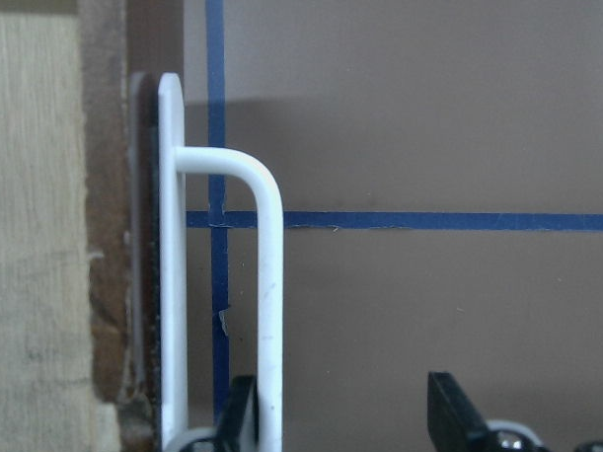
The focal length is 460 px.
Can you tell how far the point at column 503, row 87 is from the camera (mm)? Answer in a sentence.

The point at column 503, row 87 has a depth from the camera of 255 millimeters.

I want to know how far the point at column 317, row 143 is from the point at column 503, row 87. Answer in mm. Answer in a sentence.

The distance of the point at column 317, row 143 from the point at column 503, row 87 is about 110 millimeters.

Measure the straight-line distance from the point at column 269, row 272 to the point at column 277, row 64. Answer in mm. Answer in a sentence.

The distance separating the point at column 269, row 272 and the point at column 277, row 64 is roughly 168 millimeters.

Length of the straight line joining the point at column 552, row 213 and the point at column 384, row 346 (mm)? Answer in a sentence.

Taking depth into account, the point at column 552, row 213 and the point at column 384, row 346 are 124 millimeters apart.

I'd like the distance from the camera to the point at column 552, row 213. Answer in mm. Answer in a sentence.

The point at column 552, row 213 lies at roughly 258 millimeters from the camera.

